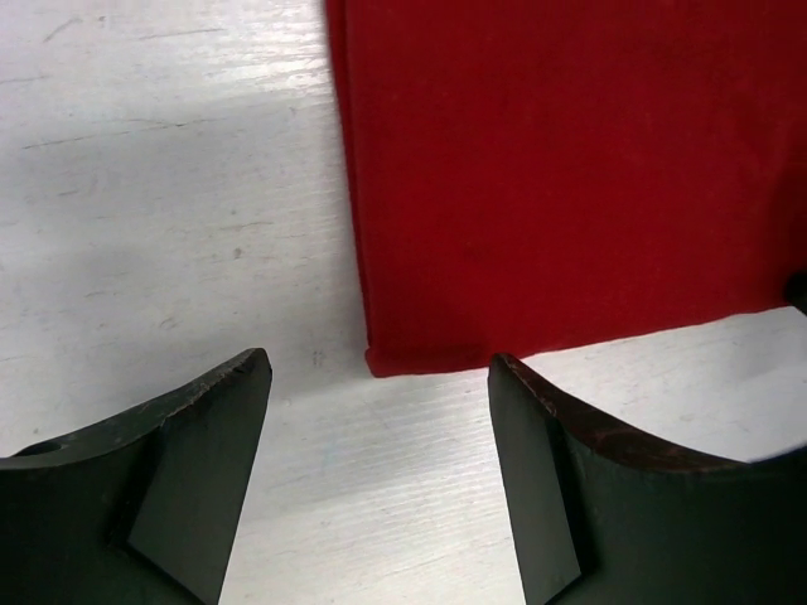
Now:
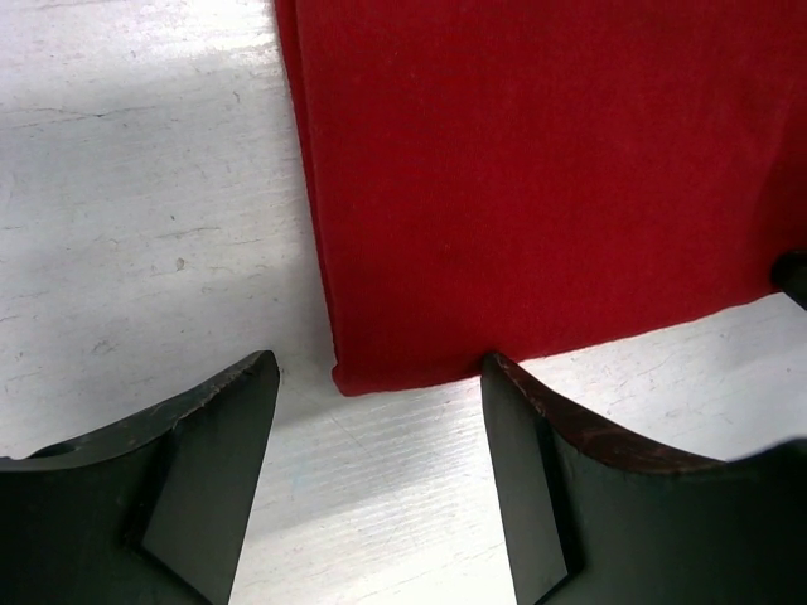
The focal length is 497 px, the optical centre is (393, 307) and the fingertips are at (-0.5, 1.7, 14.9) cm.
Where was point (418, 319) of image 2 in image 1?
[444, 311]
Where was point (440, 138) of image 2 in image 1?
[466, 149]
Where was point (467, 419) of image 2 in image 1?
[485, 409]
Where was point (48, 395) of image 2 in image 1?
[121, 363]
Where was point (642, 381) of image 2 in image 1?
[656, 383]
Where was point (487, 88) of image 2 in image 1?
[508, 107]
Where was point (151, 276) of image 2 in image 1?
[213, 263]
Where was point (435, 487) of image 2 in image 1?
[455, 473]
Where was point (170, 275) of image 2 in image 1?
[229, 262]
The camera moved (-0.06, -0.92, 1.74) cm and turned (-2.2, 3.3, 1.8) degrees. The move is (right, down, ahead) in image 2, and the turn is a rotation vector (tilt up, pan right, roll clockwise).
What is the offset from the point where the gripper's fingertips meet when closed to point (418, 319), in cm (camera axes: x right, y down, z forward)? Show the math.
Same point in image 1: (444, 311)
Lens distortion: small
With the camera's turn undone = (444, 311) rotated by (2.2, -3.3, -1.8) degrees = (415, 291)
Disparity in y = 291 − 319 = -28 px
Pixels from centre = 291 − 307 = -16 px
Depth = (focal length × move down − pixels from centre × move ahead) / disparity = (497 × (-0.92) − (-16) × 1.74) / (-28) = (-457.24 − (-27.84)) / (-28) = -429.4 / (-28) = 15.3 cm
Right of the camera = (x − centre x) × depth / focal length = (418 − 393) × 15.3 / 497 = 0.8 cm
Down from the camera = (y − centre y) × depth / focal length = (319 − 307) × 15.3 / 497 = 0.4 cm
From the fingertips = (right, down, depth) − fingertips = (0.8, 0.4, 15.3) − (-0.5, 1.7, 14.9) = (1.3, -1.3, 0.4) cm
Between the fingers? maybe
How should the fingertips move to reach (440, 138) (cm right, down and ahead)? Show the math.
Same point in image 1: (466, 149)
Lens distortion: small
With the camera's turn undone = (466, 149) rotated by (2.2, -3.3, -1.8) degrees = (432, 127)
Disparity in y = 127 − 138 = -11 px
Pixels from centre = 127 − 307 = -180 px
Depth = (focal length × move down − pixels from centre × move ahead) / disparity = (497 × (-0.92) − (-180) × 1.74) / (-11) = (-457.24 − (-313.2)) / (-11) = -144.04 / (-11) = 13.1 cm
Right of the camera = (x − centre x) × depth / focal length = (440 − 393) × 13.1 / 497 = 1.2 cm
Down from the camera = (y − centre y) × depth / focal length = (138 − 307) × 13.1 / 497 = -4.5 cm
From the fingertips = (right, down, depth) − fingertips = (1.2, -4.5, 13.1) − (-0.5, 1.7, 14.9) = (1.7, -6.2, -1.8) cm
Between the fingers? no
